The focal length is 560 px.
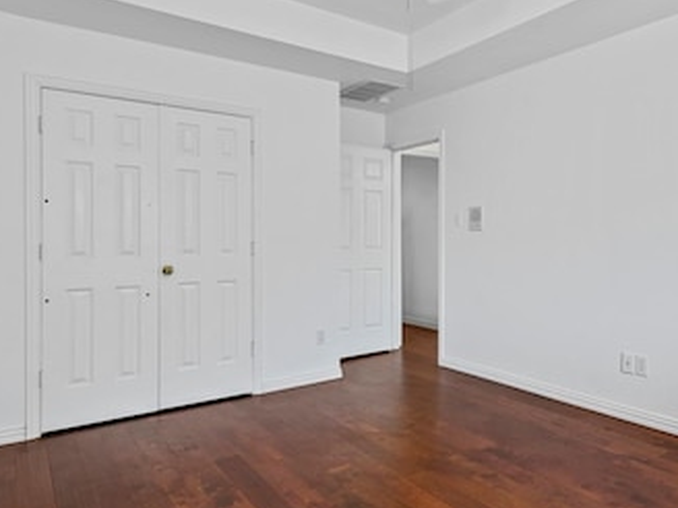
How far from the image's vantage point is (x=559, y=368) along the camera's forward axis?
12.6 ft

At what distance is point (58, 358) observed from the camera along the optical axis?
3.83 meters

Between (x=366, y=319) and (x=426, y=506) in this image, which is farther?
(x=366, y=319)

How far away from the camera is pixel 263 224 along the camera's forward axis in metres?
4.43

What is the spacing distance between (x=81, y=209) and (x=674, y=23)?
12.4 feet

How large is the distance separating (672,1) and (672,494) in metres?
2.57

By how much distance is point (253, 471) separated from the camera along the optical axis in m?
3.00

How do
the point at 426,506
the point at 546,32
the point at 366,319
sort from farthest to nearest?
the point at 366,319 → the point at 546,32 → the point at 426,506

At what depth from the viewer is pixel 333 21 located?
13.2 feet

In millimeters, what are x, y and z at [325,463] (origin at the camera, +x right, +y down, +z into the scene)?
(-40, 1099, 3013)

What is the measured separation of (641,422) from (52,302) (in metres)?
3.70

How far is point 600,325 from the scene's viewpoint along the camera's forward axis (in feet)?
11.5

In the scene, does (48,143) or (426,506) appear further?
(48,143)

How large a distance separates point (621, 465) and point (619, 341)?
94 cm

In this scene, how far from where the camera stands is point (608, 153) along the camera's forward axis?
11.2 ft

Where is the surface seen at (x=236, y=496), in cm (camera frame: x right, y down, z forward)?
(-44, 112, 273)

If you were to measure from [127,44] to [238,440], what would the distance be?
8.61ft

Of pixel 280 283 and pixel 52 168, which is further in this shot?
pixel 280 283

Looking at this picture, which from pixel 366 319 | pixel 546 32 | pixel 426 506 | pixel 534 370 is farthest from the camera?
pixel 366 319

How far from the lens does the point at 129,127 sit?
13.1ft

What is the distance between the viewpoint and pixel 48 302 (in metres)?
3.80

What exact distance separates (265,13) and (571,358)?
3.10m

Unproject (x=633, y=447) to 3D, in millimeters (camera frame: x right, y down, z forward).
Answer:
(1663, 1095, 2905)
